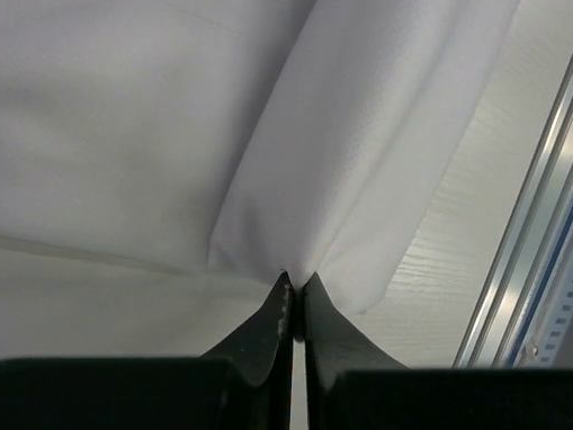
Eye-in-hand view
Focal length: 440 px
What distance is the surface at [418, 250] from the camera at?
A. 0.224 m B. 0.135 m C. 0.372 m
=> A
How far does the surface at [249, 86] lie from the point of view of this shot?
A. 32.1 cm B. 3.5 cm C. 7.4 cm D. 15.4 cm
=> D
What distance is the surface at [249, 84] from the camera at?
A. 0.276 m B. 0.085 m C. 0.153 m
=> C
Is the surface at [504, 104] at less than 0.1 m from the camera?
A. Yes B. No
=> B
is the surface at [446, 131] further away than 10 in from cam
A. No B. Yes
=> A
